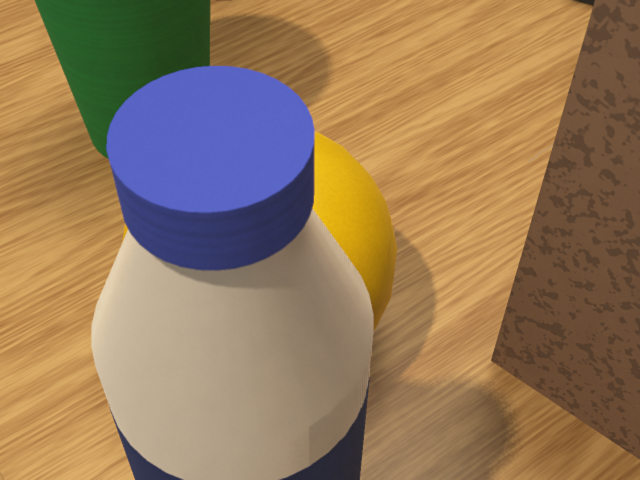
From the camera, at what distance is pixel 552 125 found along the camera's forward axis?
35.9cm

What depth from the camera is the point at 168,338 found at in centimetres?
14.5

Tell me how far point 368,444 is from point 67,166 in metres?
0.157

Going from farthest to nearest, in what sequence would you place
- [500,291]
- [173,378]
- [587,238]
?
[500,291] > [587,238] > [173,378]

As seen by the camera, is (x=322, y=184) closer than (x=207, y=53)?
Yes

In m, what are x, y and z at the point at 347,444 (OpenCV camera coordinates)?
(0.005, 0.040, 0.177)

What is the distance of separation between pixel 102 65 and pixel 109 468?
0.128 meters

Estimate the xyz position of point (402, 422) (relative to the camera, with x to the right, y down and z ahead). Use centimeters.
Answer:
(2.5, 5.5, 27.8)

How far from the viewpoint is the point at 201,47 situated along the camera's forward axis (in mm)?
315

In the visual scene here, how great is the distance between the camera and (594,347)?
0.253 meters

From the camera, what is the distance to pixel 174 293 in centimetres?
14.0

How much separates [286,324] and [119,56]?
0.177 meters

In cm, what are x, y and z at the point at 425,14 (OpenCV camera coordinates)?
(4.6, -9.9, 40.3)

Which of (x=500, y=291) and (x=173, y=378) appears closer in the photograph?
(x=173, y=378)

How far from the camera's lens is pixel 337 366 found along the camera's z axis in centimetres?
15.7

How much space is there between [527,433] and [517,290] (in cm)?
4.7

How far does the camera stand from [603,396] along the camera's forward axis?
26.4 centimetres

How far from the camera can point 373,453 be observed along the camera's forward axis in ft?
0.890

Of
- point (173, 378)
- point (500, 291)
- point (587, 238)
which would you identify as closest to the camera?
point (173, 378)

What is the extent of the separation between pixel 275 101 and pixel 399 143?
21.9cm

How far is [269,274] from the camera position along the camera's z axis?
0.140 m

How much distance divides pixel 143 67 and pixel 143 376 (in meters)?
0.172

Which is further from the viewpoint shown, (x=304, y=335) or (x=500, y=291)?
(x=500, y=291)
